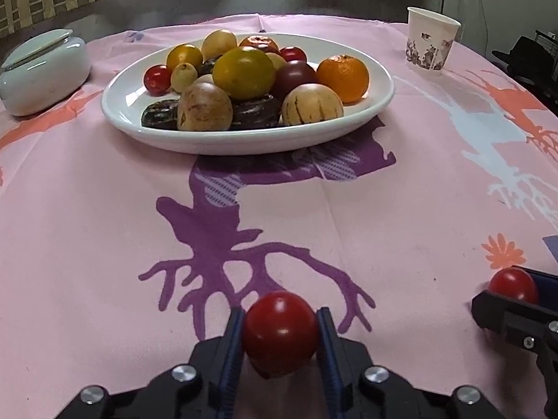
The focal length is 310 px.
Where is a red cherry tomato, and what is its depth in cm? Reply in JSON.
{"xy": [279, 333], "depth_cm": 10.2}
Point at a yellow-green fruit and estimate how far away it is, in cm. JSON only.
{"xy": [244, 72], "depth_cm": 17.9}
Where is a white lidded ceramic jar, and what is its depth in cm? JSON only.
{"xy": [43, 71], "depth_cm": 24.5}
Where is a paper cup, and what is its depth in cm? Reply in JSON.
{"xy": [431, 41], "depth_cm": 29.1}
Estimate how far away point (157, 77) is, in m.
0.24
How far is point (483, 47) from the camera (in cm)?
92.2
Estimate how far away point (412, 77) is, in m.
0.32
